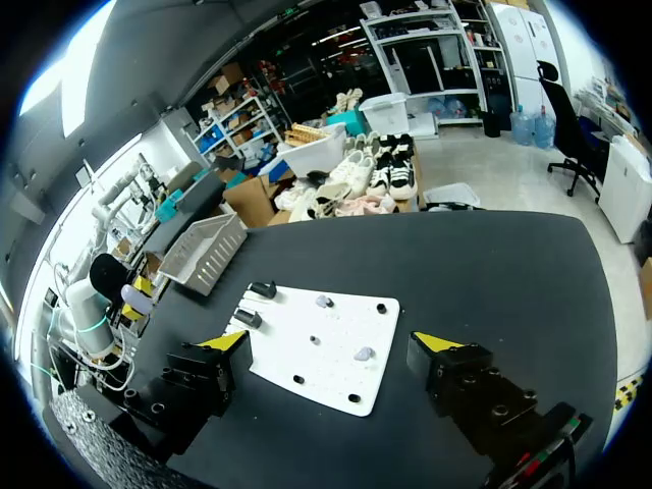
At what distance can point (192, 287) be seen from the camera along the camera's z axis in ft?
1.460

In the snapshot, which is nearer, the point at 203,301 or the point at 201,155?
the point at 203,301

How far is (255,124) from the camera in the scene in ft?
10.645

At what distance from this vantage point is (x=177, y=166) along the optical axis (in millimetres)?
3681

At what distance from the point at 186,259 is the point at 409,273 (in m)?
0.774

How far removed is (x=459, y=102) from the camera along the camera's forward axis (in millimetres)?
1837

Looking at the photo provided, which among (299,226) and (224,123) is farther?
(224,123)

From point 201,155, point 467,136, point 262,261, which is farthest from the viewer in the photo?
point 201,155

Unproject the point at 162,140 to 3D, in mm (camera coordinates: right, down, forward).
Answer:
(-3776, -2605, 3191)

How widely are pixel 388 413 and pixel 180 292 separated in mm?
670

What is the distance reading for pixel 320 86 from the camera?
2821 millimetres

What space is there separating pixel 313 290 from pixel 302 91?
4.031m

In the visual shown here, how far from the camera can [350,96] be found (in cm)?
124.7

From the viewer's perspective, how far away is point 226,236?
1.737 ft

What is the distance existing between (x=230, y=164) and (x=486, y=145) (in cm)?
413.3

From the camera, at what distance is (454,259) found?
283mm

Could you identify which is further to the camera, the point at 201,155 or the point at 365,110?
the point at 201,155

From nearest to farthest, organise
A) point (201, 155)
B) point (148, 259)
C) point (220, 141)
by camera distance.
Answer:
point (148, 259) → point (220, 141) → point (201, 155)

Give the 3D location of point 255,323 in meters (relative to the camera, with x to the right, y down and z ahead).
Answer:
(-0.122, 0.110, 0.322)

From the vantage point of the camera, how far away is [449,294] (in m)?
0.253

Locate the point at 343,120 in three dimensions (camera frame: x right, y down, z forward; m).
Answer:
(0.089, -0.904, 1.234)

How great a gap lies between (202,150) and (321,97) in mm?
2960

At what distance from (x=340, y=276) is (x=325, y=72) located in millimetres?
3738
